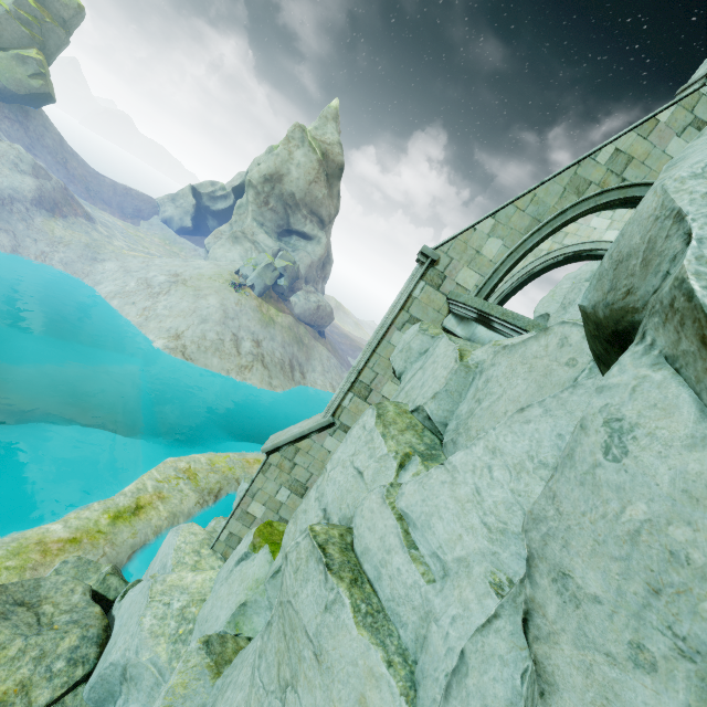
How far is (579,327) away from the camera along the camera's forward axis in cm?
314

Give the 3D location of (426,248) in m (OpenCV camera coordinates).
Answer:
(1.71, -2.45, 8.21)

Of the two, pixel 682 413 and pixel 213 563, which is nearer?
pixel 682 413

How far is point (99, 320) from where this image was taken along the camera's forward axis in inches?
1251

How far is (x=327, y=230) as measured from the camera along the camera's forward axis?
2061 inches

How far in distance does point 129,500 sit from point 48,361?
1618cm

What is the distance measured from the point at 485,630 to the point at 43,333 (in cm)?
3633

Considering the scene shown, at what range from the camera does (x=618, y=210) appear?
38.7 ft

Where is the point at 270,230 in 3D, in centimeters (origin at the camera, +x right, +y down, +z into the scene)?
(-1141, -1684, 4834)

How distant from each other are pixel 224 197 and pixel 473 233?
64.1 metres

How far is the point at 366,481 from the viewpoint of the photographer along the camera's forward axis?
4012 millimetres

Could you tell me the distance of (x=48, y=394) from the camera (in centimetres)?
2442

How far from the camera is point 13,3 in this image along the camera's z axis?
43469 millimetres

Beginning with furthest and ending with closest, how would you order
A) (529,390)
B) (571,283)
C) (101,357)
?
1. (101,357)
2. (571,283)
3. (529,390)

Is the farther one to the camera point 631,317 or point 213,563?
point 213,563

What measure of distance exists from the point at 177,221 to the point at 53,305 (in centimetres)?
3130

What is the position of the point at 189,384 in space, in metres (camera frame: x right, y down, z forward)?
(-14.15, 2.72, 30.50)

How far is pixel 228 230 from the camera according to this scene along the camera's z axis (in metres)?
49.4

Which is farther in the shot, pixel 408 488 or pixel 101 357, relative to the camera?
pixel 101 357

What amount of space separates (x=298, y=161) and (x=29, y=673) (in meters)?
52.1

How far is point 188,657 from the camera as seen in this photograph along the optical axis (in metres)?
5.28

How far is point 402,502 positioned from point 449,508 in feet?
1.37

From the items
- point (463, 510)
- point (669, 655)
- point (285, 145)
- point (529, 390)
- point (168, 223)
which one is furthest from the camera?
point (168, 223)
